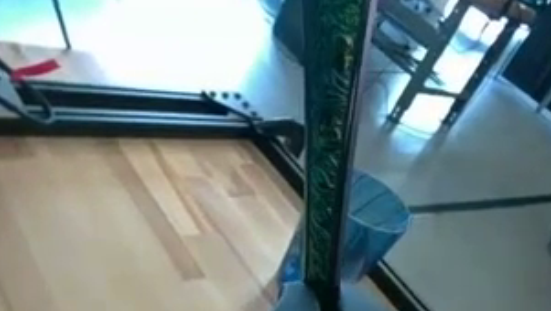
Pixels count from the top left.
Can you see whether the point at (356, 193) or the thin green strip seen at (328, 94) is farther from the camera?
the point at (356, 193)
What's the z-distance of the point at (482, 88) from the camera (centimeters)?
503 cm
Hey, which is nearer the camera, the point at (480, 22) or the point at (487, 246)?
the point at (487, 246)
The point at (253, 205) and the point at (493, 46): which is further from the camera?
the point at (493, 46)
Estimate the distance from the camera to the point at (522, 13). [centimeters]
350 cm
What's the straight distance from the thin green strip seen at (328, 94) over to the point at (493, 46) (centimeters)?
379 cm
